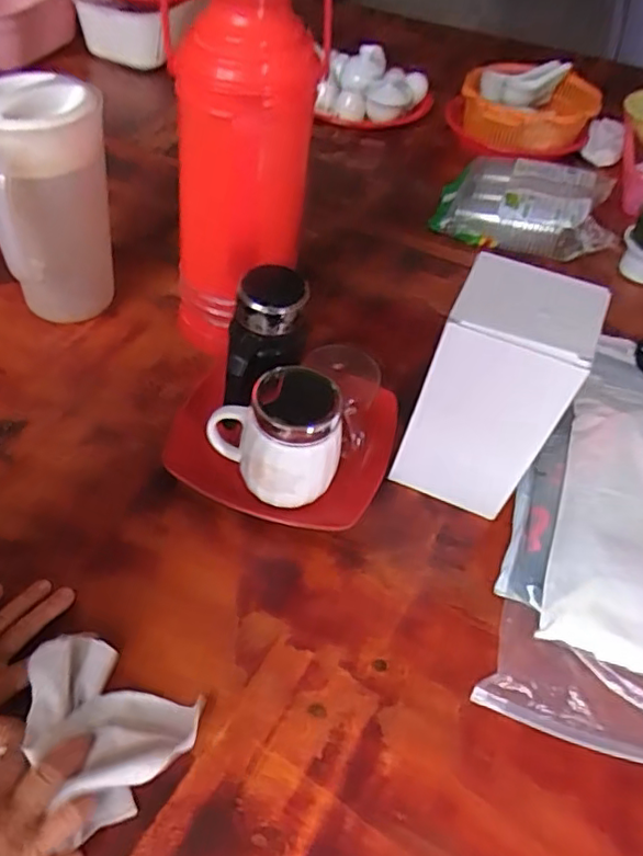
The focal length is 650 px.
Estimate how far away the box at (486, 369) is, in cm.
57.2
